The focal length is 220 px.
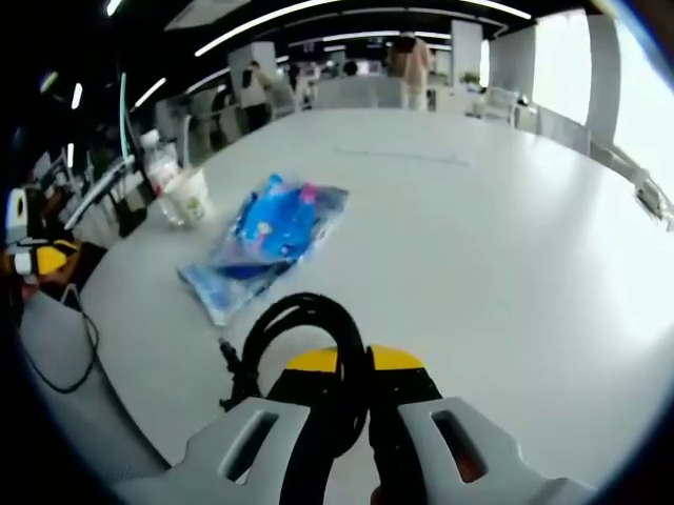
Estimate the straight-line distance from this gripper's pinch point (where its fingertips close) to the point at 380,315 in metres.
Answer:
0.053

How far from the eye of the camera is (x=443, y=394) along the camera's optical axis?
12.3cm

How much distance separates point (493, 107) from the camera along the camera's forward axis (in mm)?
2075

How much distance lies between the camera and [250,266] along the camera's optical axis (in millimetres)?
206

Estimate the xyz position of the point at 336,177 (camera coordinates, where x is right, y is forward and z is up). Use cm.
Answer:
(-1.9, 35.9, 11.6)

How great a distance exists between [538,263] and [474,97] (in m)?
3.386

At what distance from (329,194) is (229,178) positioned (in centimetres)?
29.4

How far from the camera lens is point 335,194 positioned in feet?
0.895

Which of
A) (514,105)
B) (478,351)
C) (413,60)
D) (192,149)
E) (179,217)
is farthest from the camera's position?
(192,149)

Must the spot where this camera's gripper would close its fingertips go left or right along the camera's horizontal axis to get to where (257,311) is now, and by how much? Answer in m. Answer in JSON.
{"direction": "left", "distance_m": 0.095}

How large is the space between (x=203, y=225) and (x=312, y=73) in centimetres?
365.6

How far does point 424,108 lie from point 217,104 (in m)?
3.614

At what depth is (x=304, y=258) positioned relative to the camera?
9.09 inches

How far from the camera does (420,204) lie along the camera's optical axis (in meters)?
0.285

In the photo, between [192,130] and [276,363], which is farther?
[192,130]

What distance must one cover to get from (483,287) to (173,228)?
468mm

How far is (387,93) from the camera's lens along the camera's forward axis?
2.897 ft

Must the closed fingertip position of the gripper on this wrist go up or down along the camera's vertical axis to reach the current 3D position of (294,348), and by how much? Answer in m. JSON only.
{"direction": "down", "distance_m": 0.026}

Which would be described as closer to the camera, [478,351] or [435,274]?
[478,351]

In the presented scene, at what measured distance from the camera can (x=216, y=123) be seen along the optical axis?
3.236 metres

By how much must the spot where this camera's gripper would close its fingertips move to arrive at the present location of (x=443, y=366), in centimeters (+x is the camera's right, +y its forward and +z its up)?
(6.0, 1.1, -3.4)

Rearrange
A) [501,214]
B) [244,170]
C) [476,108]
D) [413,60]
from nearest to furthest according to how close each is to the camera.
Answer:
[501,214], [244,170], [413,60], [476,108]

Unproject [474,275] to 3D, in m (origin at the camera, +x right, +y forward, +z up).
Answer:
(0.125, 0.195, -0.028)

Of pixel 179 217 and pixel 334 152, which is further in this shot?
pixel 334 152

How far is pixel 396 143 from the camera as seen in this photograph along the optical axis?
0.464 meters

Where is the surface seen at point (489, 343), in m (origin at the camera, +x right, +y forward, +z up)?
(0.116, 0.144, -0.079)

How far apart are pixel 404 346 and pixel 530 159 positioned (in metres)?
0.604
